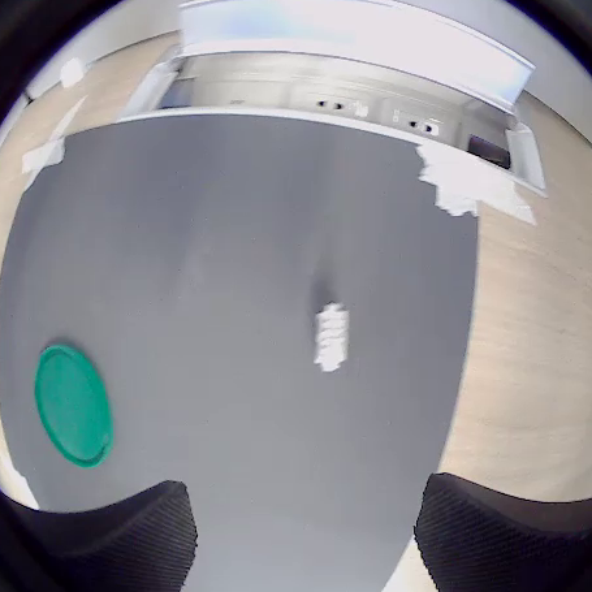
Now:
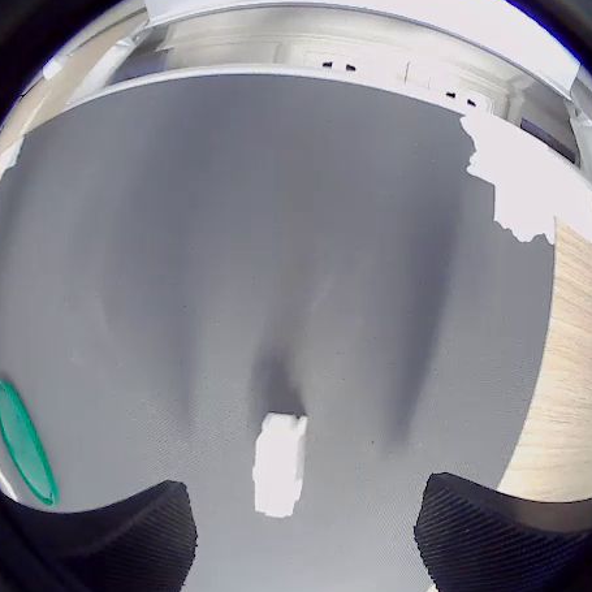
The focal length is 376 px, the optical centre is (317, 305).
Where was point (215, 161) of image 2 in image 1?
[277, 174]
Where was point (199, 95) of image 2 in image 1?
[258, 130]
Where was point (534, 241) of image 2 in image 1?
[463, 215]
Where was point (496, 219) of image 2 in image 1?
[436, 204]
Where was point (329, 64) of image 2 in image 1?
[323, 103]
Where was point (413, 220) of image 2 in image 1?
[391, 207]
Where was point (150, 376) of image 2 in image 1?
[240, 300]
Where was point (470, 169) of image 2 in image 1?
[421, 178]
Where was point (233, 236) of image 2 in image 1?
[294, 216]
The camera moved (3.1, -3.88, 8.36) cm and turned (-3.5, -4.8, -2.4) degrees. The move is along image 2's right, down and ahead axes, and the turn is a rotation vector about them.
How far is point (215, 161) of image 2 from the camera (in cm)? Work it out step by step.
In image 1: (277, 174)
Lens distortion: too large to triangulate
Estimated depth: about 10.9 cm
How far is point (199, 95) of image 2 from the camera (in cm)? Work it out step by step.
In image 1: (258, 130)
Lens distortion: too large to triangulate
Estimated depth: about 11.1 cm
